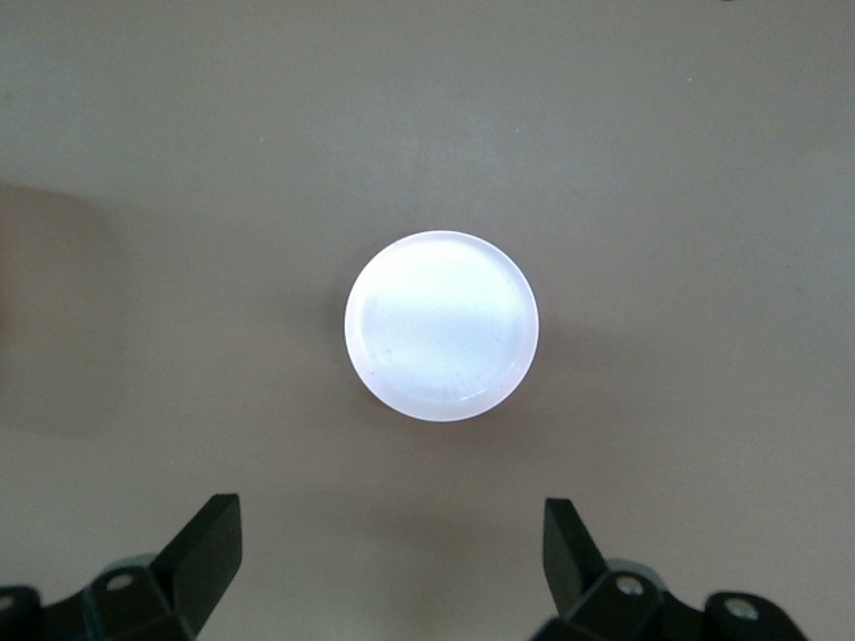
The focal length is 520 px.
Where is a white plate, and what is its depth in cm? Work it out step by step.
Position in the image: (441, 317)
Endpoints: (345, 325), (537, 325)
Apparent size = 537 − 345 = 192 px
True size ≈ 18.6 cm
Depth = focal length × true size / apparent size = 520 × 18.6 / 192 = 50.4 cm
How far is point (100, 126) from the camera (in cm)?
49.8
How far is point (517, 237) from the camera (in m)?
0.494
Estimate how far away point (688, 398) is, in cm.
51.2
